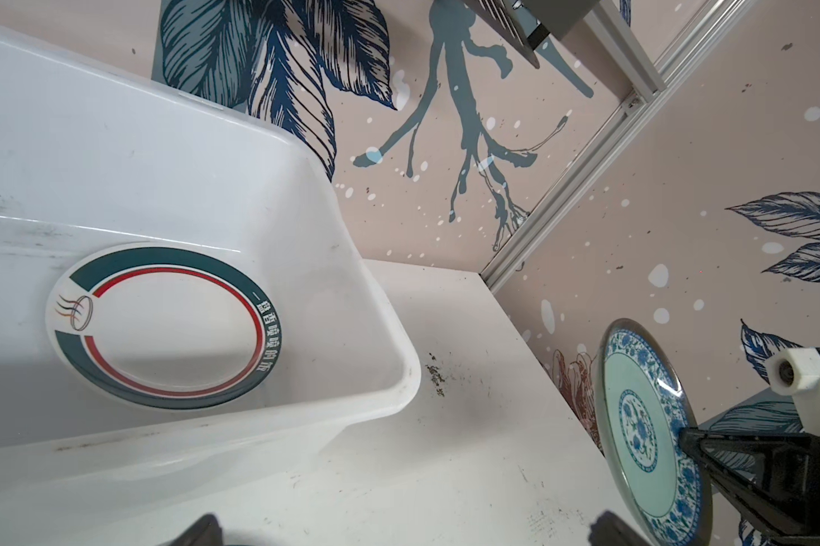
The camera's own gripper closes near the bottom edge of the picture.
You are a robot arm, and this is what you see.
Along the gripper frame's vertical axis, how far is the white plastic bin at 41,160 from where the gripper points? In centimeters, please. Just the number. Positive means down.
-6
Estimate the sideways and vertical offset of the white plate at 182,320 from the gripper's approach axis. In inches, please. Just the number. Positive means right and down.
[-8, 3]
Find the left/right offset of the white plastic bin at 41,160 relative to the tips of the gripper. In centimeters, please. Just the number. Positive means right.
-30
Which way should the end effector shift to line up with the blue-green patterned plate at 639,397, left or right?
right
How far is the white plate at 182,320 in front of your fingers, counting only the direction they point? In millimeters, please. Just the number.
254
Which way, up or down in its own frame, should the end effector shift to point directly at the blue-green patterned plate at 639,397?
down
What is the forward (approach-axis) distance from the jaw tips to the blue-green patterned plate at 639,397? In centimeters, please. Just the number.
17
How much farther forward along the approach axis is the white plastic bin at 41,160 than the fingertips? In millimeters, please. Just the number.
274
